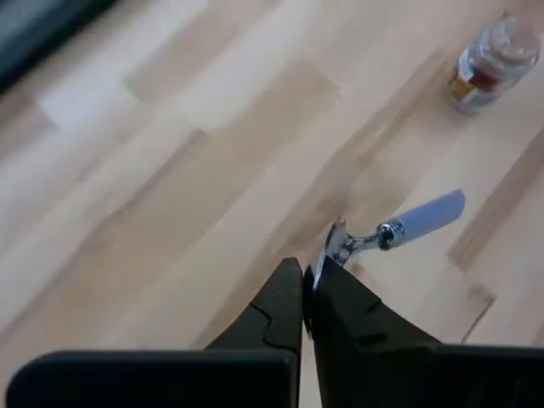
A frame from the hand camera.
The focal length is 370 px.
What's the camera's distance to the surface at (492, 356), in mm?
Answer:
35
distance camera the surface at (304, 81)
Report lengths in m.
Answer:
0.285
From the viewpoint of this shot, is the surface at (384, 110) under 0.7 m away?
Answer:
yes
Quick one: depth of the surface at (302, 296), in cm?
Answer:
8.1
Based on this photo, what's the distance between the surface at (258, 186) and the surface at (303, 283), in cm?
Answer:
17.7
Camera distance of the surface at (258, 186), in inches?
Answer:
10.3
